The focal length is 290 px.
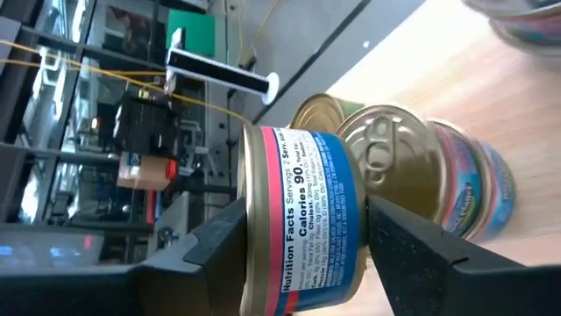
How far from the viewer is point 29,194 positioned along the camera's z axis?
285.2 centimetres

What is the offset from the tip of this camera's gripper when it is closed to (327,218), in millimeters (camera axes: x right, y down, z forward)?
(3, 1, -18)

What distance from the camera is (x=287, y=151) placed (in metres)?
0.099

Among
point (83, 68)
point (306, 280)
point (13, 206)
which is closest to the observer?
point (306, 280)

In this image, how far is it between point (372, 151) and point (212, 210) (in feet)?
10.587

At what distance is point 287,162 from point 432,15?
22.3cm

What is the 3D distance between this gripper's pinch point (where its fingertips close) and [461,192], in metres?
0.078

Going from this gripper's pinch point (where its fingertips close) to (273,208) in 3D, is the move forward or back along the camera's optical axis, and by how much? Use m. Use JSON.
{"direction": "back", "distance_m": 0.021}

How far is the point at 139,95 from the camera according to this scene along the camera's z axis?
232.4cm

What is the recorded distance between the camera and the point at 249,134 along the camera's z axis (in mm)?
103

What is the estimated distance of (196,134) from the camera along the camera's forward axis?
134.90 inches

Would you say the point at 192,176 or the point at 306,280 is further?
the point at 192,176

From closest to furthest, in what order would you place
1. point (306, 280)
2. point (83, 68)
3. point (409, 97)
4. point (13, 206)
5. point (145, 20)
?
point (306, 280) → point (409, 97) → point (13, 206) → point (83, 68) → point (145, 20)

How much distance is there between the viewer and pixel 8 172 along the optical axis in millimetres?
2774

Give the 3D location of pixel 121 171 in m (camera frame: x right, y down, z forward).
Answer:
(-1.236, 0.100, 2.115)

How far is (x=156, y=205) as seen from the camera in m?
2.509

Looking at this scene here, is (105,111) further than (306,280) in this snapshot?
Yes

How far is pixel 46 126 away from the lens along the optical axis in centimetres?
300.9

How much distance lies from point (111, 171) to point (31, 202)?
75.5cm

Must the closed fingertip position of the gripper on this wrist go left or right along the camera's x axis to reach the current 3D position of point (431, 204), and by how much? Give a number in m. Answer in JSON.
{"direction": "right", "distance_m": 0.056}

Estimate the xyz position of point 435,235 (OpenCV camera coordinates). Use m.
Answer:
(0.038, 0.020, 0.071)

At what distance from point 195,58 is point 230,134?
136.3 centimetres

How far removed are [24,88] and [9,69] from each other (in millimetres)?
211

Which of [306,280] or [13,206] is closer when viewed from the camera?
[306,280]

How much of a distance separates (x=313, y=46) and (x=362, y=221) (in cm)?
224.0

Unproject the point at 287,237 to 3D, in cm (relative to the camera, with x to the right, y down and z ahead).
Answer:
(0.0, 2.5, 8.8)

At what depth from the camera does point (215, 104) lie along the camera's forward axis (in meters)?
3.492
